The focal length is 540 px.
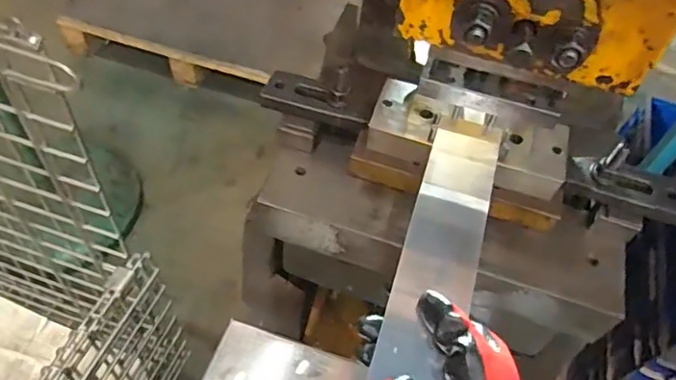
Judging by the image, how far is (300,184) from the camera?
0.556 meters

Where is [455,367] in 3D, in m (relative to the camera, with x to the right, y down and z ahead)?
(0.080, 0.122, 0.372)

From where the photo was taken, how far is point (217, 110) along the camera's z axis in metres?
1.552

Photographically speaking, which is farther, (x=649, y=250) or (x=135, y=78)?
(x=135, y=78)

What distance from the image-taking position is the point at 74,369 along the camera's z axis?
2.142 ft

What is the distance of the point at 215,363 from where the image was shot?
0.590 metres

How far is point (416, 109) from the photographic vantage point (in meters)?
0.547

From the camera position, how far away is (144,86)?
153.5 centimetres

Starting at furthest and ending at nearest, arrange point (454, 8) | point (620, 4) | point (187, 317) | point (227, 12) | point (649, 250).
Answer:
point (227, 12)
point (187, 317)
point (649, 250)
point (454, 8)
point (620, 4)

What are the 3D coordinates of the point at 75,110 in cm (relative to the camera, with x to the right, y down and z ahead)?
(-68.0, -20.5, 138.4)

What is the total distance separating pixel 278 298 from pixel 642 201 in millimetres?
467

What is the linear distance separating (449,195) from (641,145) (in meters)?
0.921

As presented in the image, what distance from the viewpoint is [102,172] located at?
1.299m

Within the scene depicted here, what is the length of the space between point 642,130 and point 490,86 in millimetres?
912

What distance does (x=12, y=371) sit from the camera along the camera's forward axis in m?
0.924

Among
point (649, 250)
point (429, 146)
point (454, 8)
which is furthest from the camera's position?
point (649, 250)

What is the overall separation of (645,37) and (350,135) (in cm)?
28.9

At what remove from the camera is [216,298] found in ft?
4.038

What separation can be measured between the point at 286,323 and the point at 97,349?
0.849ft

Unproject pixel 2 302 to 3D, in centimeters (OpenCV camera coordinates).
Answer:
(-64.1, 21.5, 100.2)

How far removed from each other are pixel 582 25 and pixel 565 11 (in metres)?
0.014

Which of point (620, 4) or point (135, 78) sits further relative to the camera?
point (135, 78)

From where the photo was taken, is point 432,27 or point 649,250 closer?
point 432,27
